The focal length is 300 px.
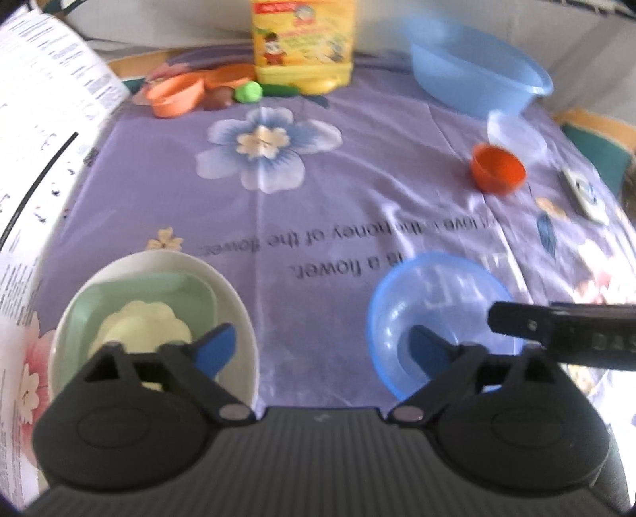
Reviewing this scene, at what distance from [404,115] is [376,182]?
0.155m

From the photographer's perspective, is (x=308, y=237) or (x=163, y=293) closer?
(x=163, y=293)

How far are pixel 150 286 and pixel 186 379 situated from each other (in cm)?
16.3

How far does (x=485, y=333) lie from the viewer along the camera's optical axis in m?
0.197

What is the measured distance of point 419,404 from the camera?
0.063 metres

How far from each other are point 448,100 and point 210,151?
0.355 m

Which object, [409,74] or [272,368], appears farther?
[409,74]

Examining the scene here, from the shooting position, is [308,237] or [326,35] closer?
[308,237]

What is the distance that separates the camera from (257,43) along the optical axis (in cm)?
34.3

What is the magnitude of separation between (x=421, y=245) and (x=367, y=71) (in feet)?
1.257

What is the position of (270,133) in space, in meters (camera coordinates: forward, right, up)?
(0.333, -0.061, 0.148)

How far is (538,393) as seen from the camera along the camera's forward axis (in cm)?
5.6

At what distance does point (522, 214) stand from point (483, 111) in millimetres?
200

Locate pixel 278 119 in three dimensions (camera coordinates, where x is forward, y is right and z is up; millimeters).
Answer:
(351, -54, 175)

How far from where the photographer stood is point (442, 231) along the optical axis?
0.821 ft

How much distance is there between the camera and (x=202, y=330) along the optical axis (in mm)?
184

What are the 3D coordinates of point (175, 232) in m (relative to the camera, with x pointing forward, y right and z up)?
(0.251, -0.135, 0.021)

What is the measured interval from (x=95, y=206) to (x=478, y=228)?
421mm

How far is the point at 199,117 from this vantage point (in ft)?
1.191

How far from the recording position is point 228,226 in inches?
9.97

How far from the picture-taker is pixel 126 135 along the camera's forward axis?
0.347 m

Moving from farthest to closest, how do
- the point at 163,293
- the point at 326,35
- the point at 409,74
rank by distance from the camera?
the point at 409,74 > the point at 326,35 > the point at 163,293

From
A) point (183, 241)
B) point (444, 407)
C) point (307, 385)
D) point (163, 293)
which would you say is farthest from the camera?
point (183, 241)
